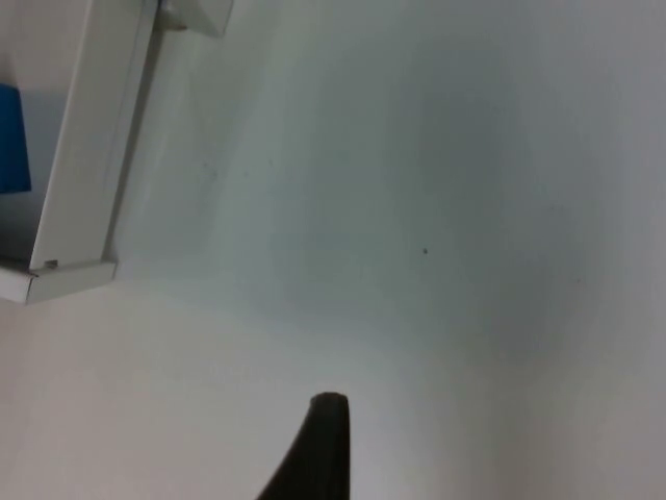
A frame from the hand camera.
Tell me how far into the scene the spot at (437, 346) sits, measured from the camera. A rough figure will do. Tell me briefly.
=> The spot at (437, 346) sits 31 cm from the camera.
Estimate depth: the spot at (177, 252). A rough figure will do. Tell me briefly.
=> The range from the camera to the spot at (177, 252) is 32 cm.
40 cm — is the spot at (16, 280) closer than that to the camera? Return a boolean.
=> True
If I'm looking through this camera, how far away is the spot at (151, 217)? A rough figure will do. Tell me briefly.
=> The z-distance from the camera to the spot at (151, 217) is 32 cm.
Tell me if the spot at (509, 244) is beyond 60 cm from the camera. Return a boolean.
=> False
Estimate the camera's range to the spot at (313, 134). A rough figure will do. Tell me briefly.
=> The spot at (313, 134) has a depth from the camera of 32 cm.
